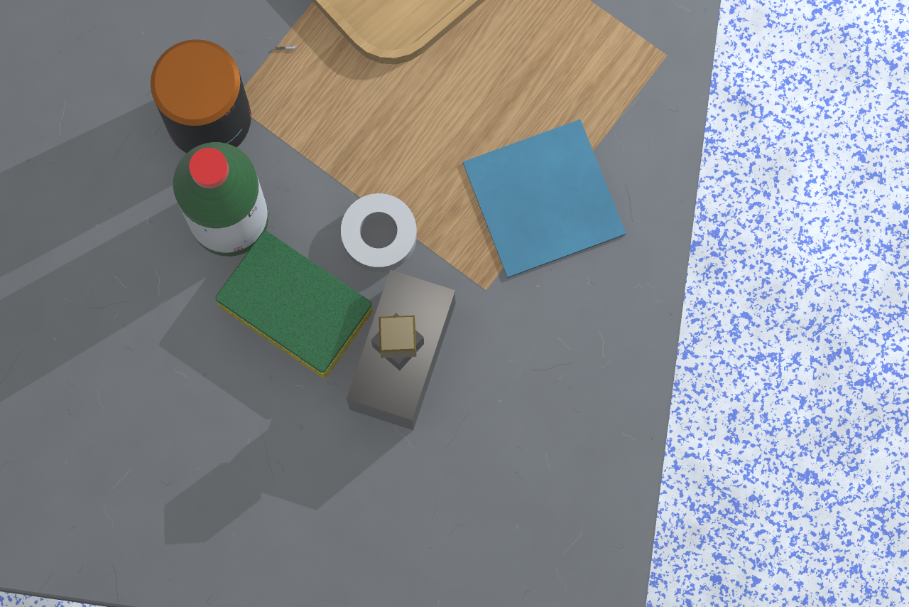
Now determine: the can at (200, 95) or pixel (686, 470), which is farther from the camera?
=> Probably pixel (686, 470).
Checking: how far is the tile at (544, 198) from my camera right now (feet)?
=> About 6.5 ft from the camera.
How far is the cube at (397, 336) from me, looking through this camera (feet)?
=> The cube at (397, 336) sits about 6.1 ft away.
What's the range from the camera to the bottle at (221, 198) (feet)?
=> 6.1 ft.
What's the z-distance of pixel (745, 27) from the camera (feet)?
=> It's 9.0 ft away.
What depth does the camera see pixel (199, 113) at (feet)?
=> Its depth is about 6.2 ft.
Quick one: depth of pixel (449, 22) (feet)?
=> Its depth is about 6.6 ft.
